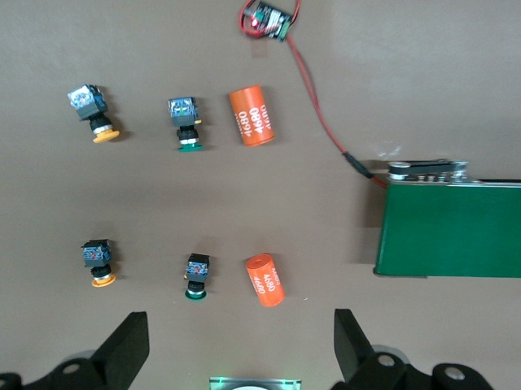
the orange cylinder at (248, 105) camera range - 43.5 cm.
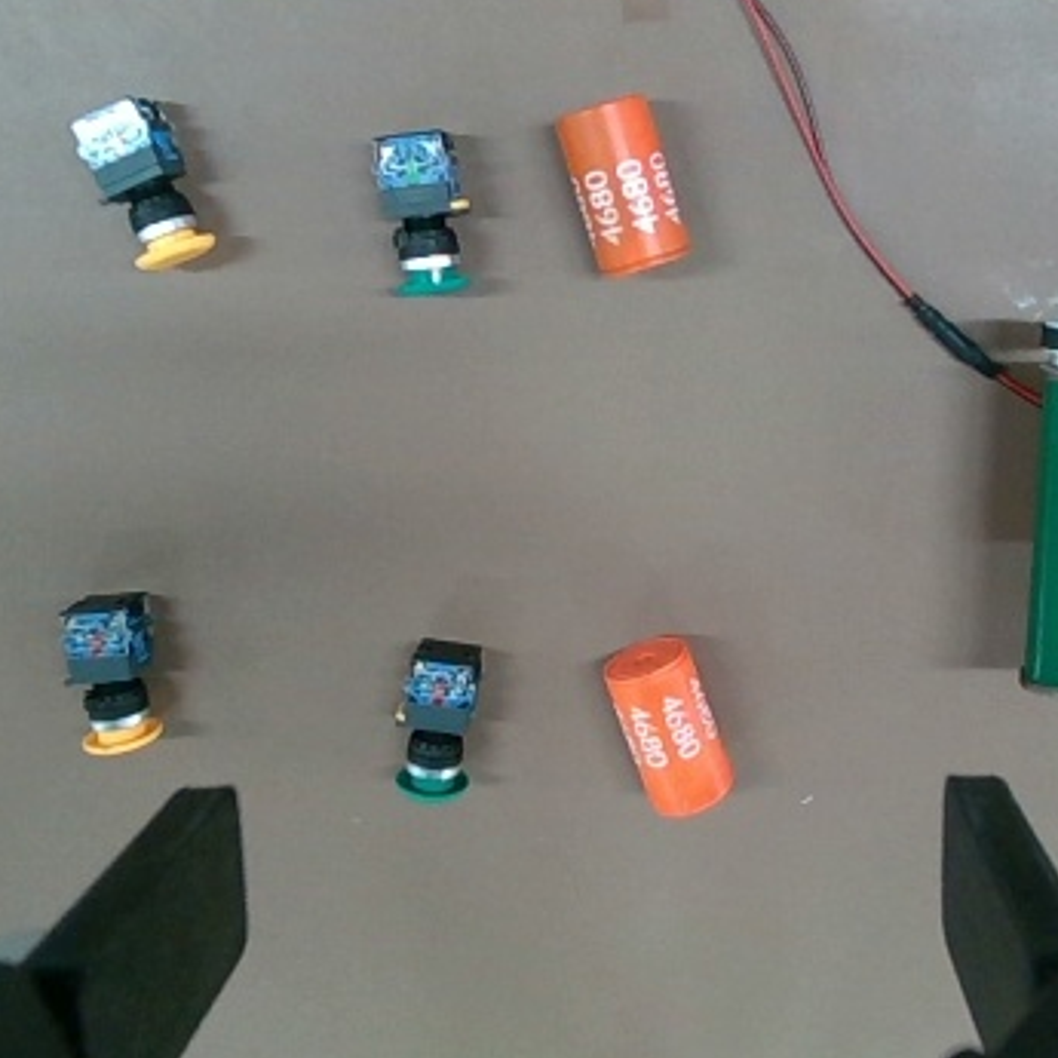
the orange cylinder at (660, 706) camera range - 59.9 cm.
